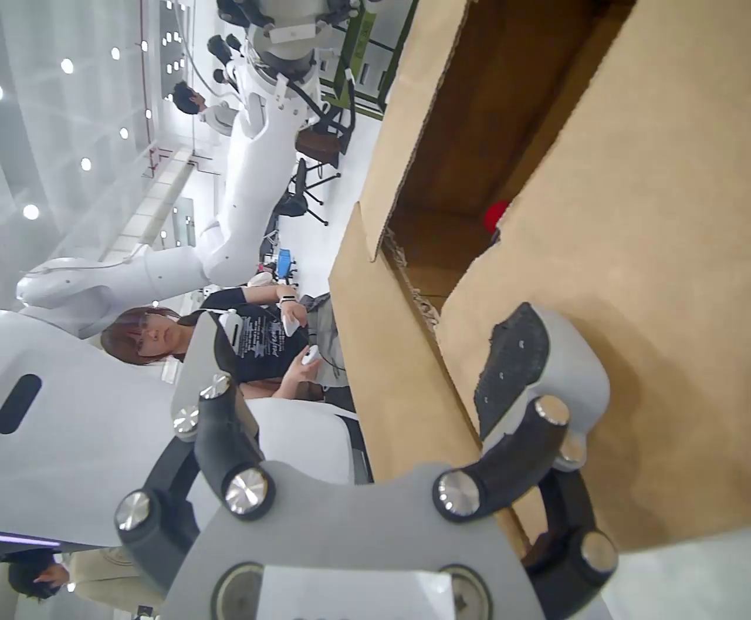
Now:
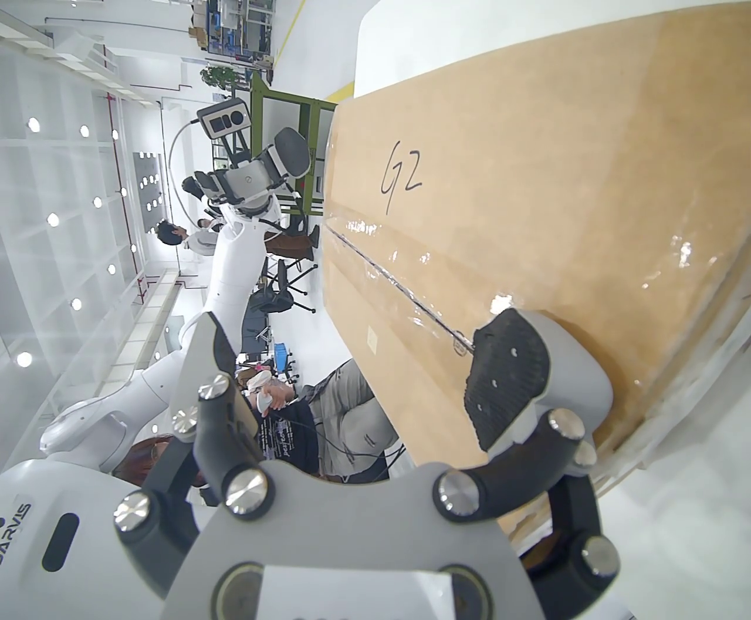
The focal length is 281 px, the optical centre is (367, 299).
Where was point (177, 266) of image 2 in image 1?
[192, 144]
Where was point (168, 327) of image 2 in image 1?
[176, 208]
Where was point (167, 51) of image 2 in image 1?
out of view
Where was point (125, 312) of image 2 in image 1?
[135, 183]
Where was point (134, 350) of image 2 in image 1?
[140, 223]
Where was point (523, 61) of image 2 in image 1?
out of view
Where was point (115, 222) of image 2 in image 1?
[132, 80]
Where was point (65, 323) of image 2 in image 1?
[73, 182]
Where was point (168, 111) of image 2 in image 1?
out of view
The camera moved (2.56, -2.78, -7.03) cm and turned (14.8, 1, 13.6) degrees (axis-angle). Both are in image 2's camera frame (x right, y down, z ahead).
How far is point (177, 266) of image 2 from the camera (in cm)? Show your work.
In image 1: (192, 144)
Lens distortion: small
Without the rotation = (192, 144) rotated by (-14.8, -1, -13.6) degrees = (179, 268)
Shift in x = 179 - 177 = 2 px, too small to triangulate
Depth by eye ≈ 567.9 cm
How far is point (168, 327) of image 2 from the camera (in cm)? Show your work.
In image 1: (176, 208)
Lens distortion: small
Without the rotation = (176, 208) rotated by (-14.8, -1, -13.6) degrees = (167, 329)
Shift in y = 329 - 327 = 2 px, too small to triangulate
Depth by eye ≈ 547.5 cm
